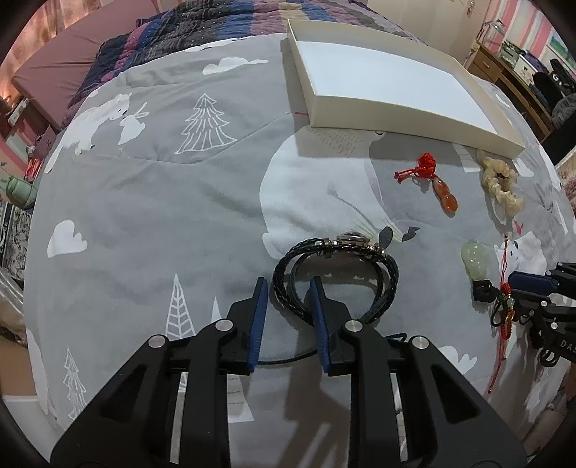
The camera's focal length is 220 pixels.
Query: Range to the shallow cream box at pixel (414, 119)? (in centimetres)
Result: About 15.2 cm.
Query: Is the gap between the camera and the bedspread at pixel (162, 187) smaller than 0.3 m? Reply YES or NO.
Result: YES
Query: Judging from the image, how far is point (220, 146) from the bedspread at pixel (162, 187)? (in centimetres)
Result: The distance is about 5.5 cm.
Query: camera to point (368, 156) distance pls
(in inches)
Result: I'd estimate 6.4 in.
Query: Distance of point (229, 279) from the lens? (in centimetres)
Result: The camera is 12.6 cm from point (229, 279).
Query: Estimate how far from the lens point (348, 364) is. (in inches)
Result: 2.4 in or so.
